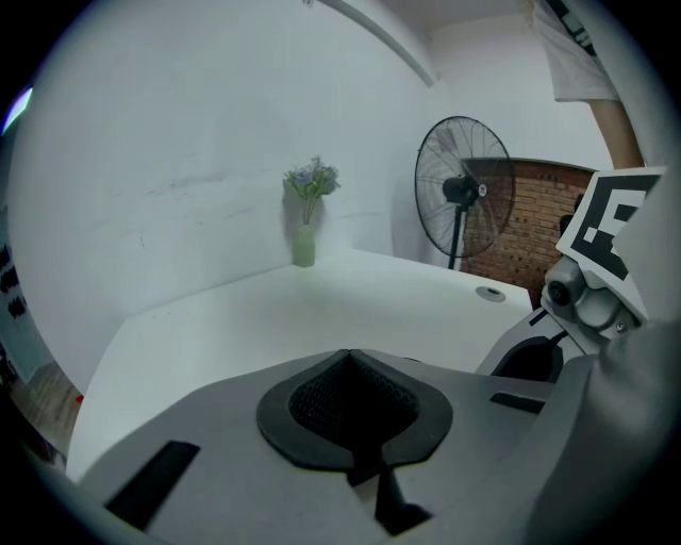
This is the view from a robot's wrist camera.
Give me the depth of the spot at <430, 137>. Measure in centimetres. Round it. The camera is 56 centimetres from the spot at <430, 137>.
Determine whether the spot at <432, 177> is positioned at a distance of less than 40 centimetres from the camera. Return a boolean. false
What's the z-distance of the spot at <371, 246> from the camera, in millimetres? The spot at <371, 246> sits about 768 millimetres away.
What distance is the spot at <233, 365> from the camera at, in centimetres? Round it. The depth is 17 centimetres.
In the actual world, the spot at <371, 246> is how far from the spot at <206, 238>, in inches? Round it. About 26 inches apart.
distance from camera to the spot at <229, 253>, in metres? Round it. About 0.39 metres from the camera.
